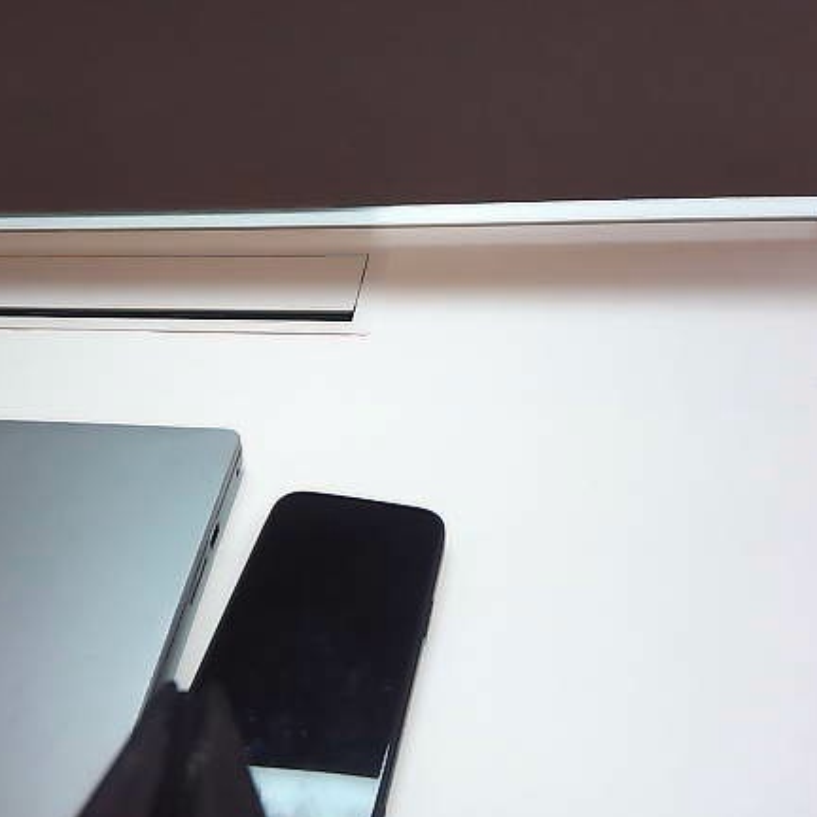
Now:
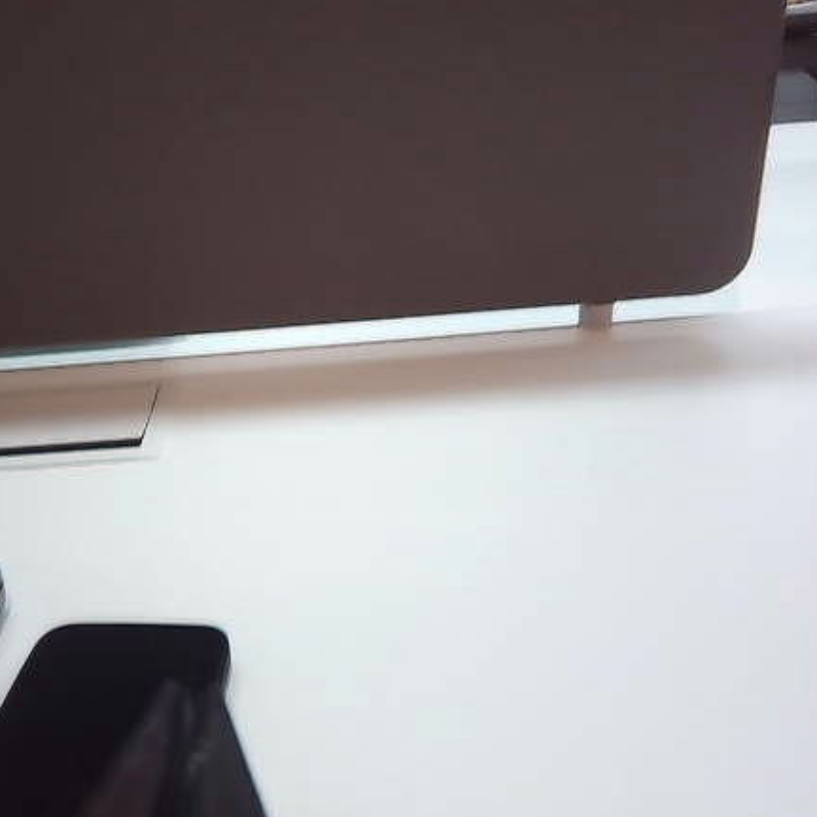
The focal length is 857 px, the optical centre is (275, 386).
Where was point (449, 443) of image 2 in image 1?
[666, 345]
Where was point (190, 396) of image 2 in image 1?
[397, 270]
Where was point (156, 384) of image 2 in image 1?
[364, 256]
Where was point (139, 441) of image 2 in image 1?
[350, 315]
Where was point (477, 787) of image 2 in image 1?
[676, 690]
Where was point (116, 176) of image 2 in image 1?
[343, 42]
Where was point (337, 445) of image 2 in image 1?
[547, 336]
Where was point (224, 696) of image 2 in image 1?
[437, 577]
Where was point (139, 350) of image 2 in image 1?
[345, 216]
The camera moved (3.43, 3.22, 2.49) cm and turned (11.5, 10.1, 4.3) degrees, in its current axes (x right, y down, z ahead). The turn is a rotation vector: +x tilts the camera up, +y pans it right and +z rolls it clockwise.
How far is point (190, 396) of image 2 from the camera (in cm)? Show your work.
Same point in image 1: (397, 270)
Lens distortion: small
Without the rotation = (397, 270) rotated by (-11.5, -10.1, -4.3) degrees = (242, 440)
Shift in x = 242 - 190 = 52 px
Pixels from centre = 242 - 275 = -33 px
Depth = (focal length · move right - pixels from centre · move ahead) / shift = (857 · 3.43 - (-33) · 2.49) / 52 = (2939.51 - (-82.17)) / 52 = 3021.68 / 52 = 58.1 cm
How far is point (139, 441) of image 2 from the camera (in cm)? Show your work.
Same point in image 1: (350, 315)
Lens distortion: small
Without the rotation = (350, 315) rotated by (-11.5, -10.1, -4.3) degrees = (199, 488)
Shift in x = 199 - 139 = 60 px
Pixels from centre = 199 - 275 = -76 px
Depth = (focal length · move right - pixels from centre · move ahead) / shift = (857 · 3.43 - (-76) · 2.49) / 60 = (2939.51 - (-189.24)) / 60 = 3128.75 / 60 = 52.1 cm
